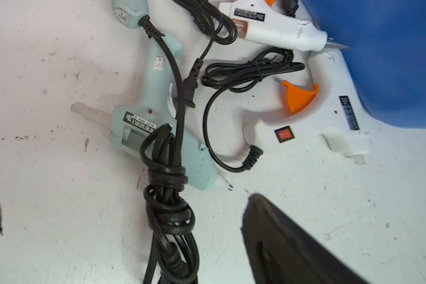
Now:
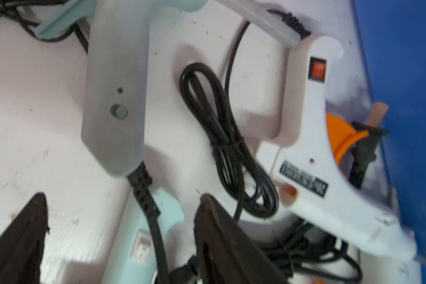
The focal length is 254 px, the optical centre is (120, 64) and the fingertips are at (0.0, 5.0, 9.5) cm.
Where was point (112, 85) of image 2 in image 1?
out of view
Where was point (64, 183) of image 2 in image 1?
[105, 53]
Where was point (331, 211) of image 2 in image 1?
[270, 28]
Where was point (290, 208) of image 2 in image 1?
[247, 34]
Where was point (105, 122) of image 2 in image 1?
out of view
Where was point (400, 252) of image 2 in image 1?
[318, 39]
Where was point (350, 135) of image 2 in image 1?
out of view
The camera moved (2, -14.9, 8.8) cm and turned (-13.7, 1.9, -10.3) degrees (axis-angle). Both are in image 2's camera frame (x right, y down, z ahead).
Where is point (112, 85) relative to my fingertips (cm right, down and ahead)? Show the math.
Same point in image 1: out of view, so can't triangulate
Depth by eye ≈ 13.7 cm
Right of the camera = (x - centre x) · depth / focal length = (112 - 120) · 13.7 / 254 = -0.4 cm
Down from the camera = (y - centre y) · depth / focal length = (85 - 64) · 13.7 / 254 = 1.1 cm
From the fingertips = (right, down, depth) - fingertips = (-0.4, 1.1, 13.7) - (0.0, 5.0, 9.5) = (-0.4, -3.9, 4.2) cm
Between the fingers? no
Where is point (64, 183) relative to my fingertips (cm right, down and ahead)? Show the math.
Same point in image 1: (105, 53)
Lens distortion: small
With the camera's turn undone = (105, 53) rotated by (13.7, -1.9, 10.3) degrees = (104, -13)
Parallax in y = -13 - 183 = -196 px
Pixels from centre = -13 - 64 = -77 px
Depth = (focal length · move down - pixels from centre · move ahead) / parallax = (254 · (-14.9) - (-77) · 8.8) / (-196) = (-3784.6 - (-677.6)) / (-196) = -3107 / (-196) = 15.9 cm
Right of the camera ≈ -3.5 cm
Down from the camera ≈ 7.0 cm
From the fingertips = (right, down, depth) - fingertips = (-3.5, 7.0, 15.9) - (0.0, 5.0, 9.5) = (-3.5, 2.0, 6.4) cm
Between the fingers? no
